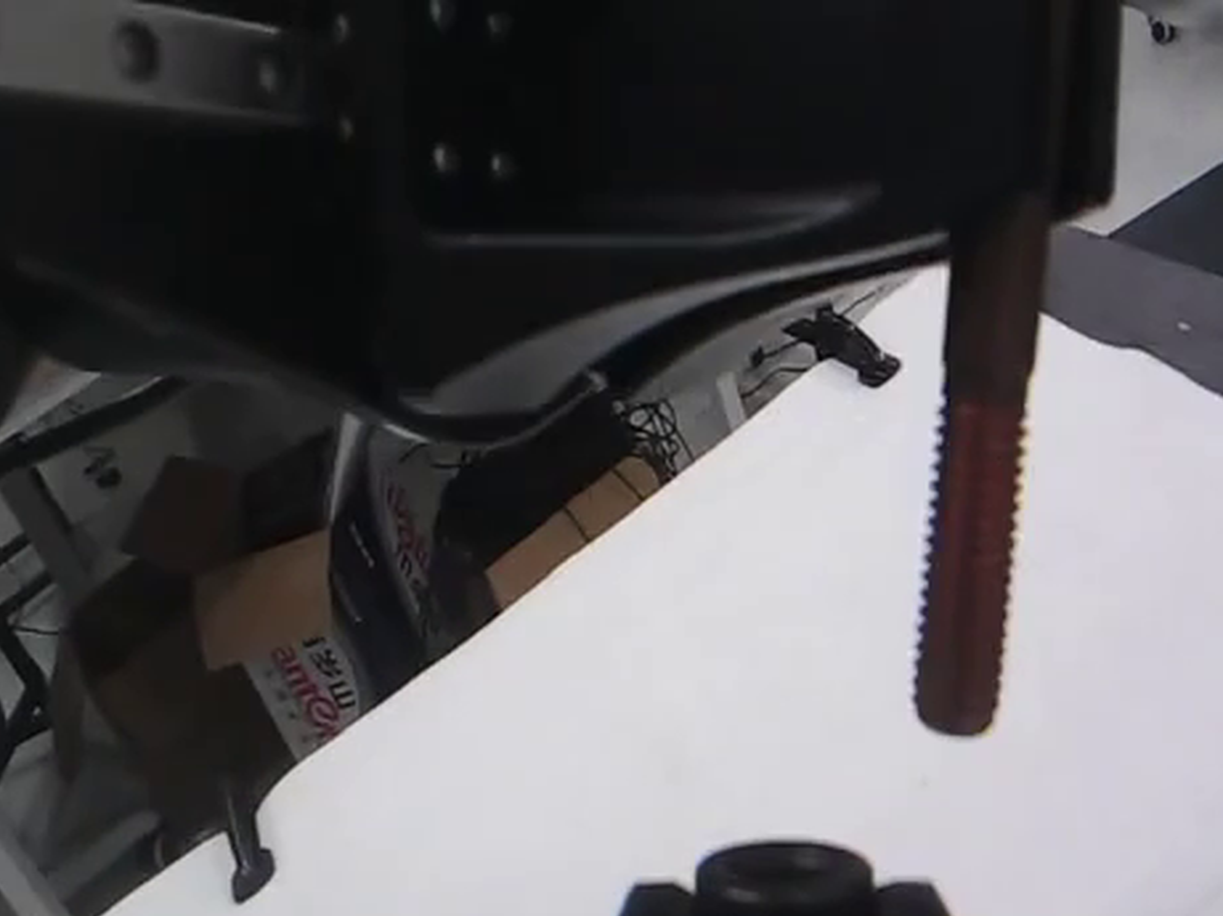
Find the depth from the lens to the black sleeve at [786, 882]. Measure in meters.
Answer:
The camera is 0.102 m from the black sleeve at [786, 882].
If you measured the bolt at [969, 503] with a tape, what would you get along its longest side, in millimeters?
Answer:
Roughly 42 mm at its longest.
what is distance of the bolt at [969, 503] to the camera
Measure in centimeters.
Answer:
That's 10.3 cm.
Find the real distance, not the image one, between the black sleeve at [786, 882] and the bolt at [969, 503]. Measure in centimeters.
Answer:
Approximately 3.3 cm.
